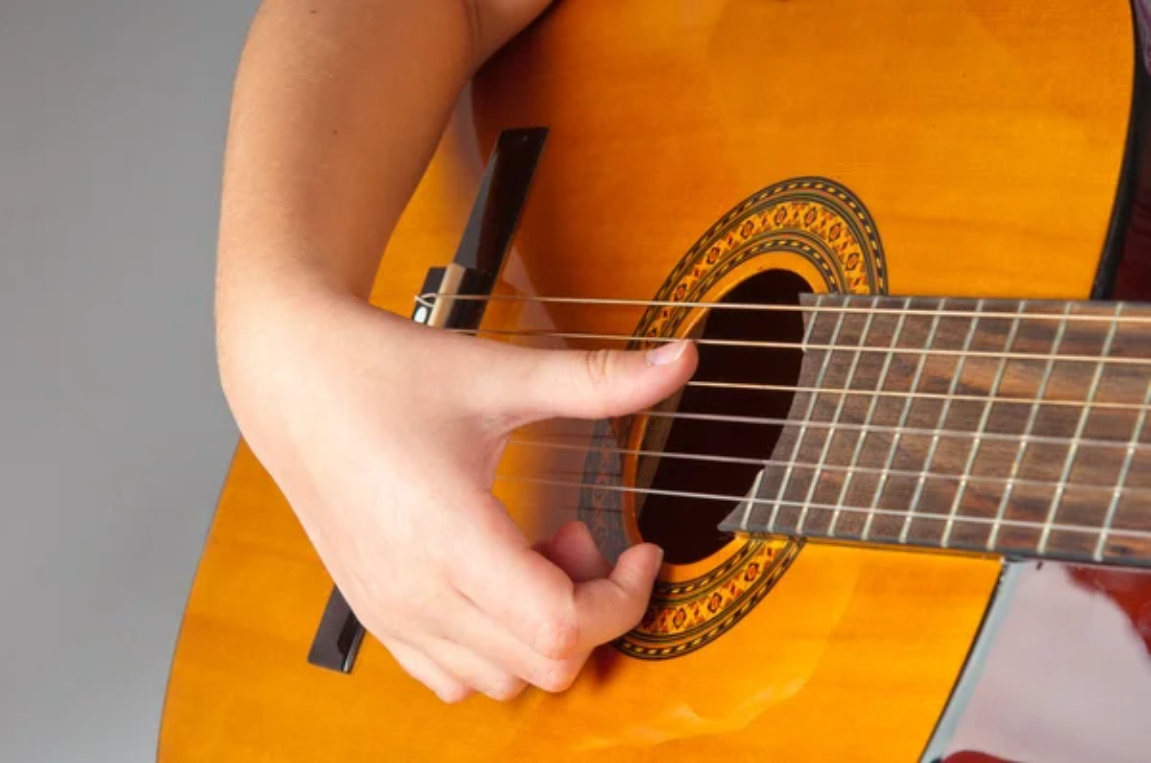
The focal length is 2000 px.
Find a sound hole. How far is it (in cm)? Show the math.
Pixel: (710, 436)
Edge pixels: (664, 558), (783, 271)
Size in pixels = √((783 − 664)² + (558 − 271)²) = 311 px
True size ≈ 7.8 cm
Distance from the camera = focal length × true size ÷ size in pixels = 2000 × 7.8 ÷ 311 = 50.2 cm
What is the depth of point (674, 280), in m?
0.49
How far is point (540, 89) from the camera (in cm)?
55.4
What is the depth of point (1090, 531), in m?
0.38
